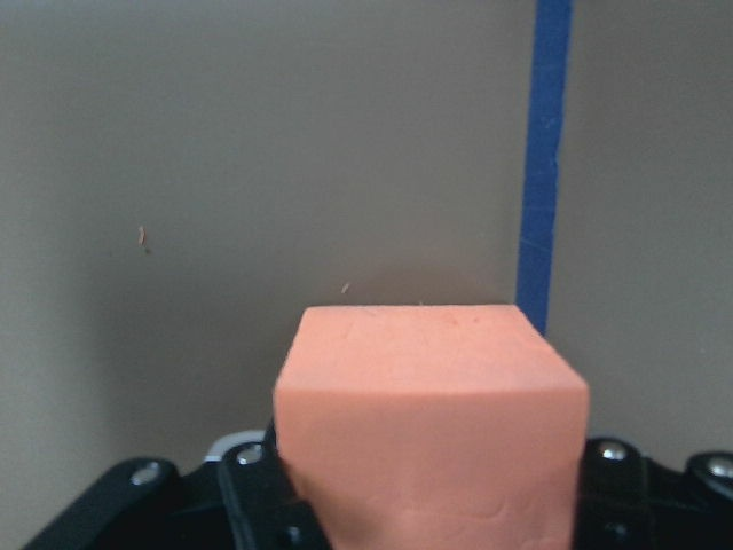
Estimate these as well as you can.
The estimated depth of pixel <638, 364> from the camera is 163 mm.
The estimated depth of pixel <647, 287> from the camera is 160 mm.
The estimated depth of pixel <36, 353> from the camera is 162 mm.
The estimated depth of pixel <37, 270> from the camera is 158 mm.
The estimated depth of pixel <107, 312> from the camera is 160 mm.
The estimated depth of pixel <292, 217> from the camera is 157 mm.
